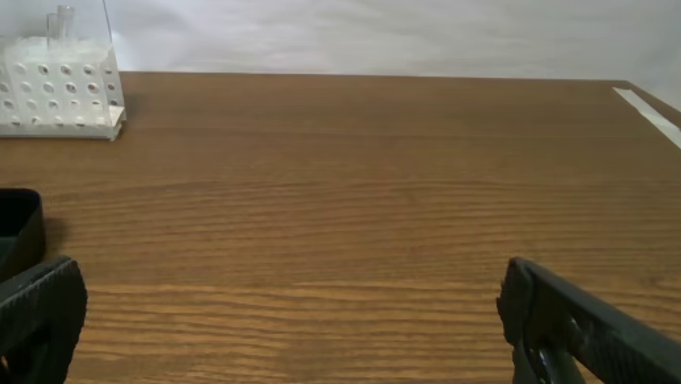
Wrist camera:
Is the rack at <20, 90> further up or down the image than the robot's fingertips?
Up

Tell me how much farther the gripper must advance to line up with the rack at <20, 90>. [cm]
Around 33.0 centimetres

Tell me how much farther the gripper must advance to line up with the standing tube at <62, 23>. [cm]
Around 36.0 centimetres

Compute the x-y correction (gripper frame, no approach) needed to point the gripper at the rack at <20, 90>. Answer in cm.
Left by 27.8 centimetres, down by 7.7 centimetres

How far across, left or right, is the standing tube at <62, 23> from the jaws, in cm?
Left by 23.4 centimetres

